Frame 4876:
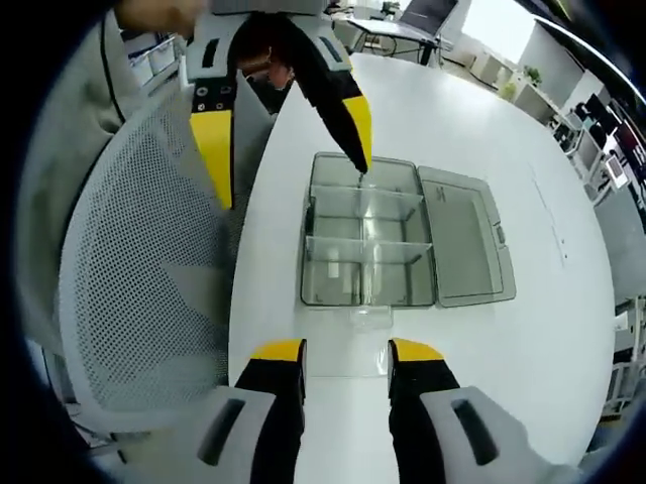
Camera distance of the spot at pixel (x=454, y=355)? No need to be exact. 192 millimeters.
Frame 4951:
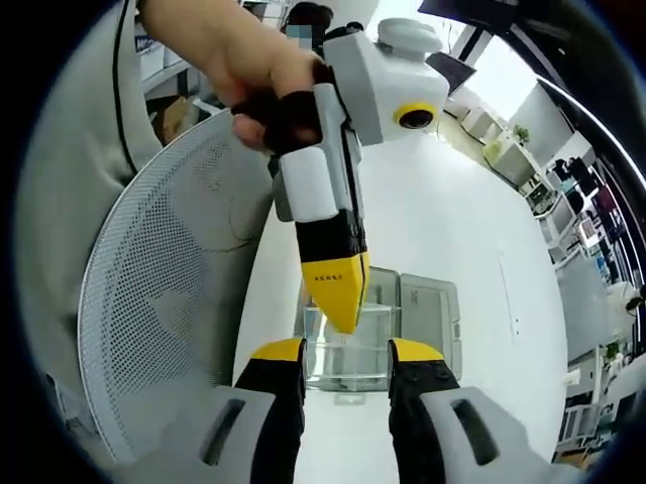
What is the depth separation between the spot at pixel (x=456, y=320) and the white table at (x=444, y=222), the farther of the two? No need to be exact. 164 millimeters.
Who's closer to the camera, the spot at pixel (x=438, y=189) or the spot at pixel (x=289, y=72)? The spot at pixel (x=289, y=72).
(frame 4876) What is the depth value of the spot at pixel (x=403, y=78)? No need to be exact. 435 millimeters.
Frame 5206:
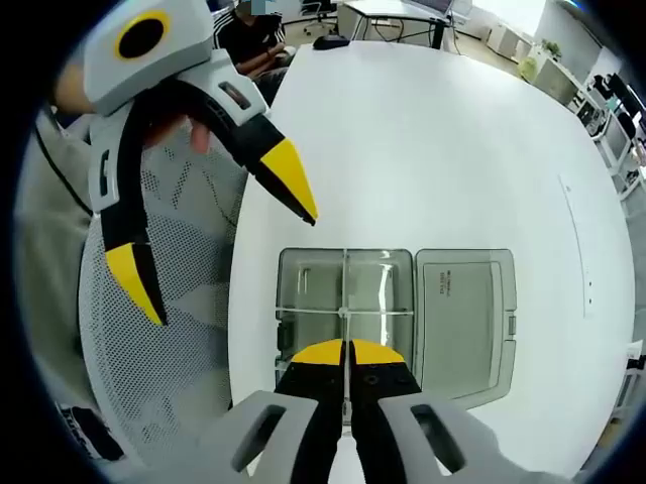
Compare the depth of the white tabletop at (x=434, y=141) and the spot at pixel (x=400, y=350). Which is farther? The white tabletop at (x=434, y=141).
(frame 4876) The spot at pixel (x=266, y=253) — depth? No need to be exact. 222 millimeters.
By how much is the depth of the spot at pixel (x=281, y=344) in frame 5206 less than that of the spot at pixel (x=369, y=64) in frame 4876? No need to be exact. 290 millimeters.
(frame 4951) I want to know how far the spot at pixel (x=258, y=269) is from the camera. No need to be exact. 280 millimeters.
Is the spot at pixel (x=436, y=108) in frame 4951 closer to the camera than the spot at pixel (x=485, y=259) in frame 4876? Yes.
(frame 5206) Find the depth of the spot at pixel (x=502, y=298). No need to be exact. 176 millimeters.
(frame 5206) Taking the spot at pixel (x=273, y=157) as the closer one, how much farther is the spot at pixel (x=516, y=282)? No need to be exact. 106 millimeters.
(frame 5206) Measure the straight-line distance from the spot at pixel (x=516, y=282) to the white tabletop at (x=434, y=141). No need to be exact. 234 millimeters.
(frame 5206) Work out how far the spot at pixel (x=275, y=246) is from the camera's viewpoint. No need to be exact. 241 millimeters.
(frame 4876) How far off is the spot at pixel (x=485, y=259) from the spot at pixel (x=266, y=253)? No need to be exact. 259 millimeters.
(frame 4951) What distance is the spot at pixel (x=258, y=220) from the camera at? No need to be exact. 332 millimeters.
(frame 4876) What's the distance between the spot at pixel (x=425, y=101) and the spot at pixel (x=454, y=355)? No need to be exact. 507 millimeters.
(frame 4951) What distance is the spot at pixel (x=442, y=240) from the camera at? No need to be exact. 421 millimeters.
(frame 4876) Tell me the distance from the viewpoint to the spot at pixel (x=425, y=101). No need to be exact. 386 millimeters.
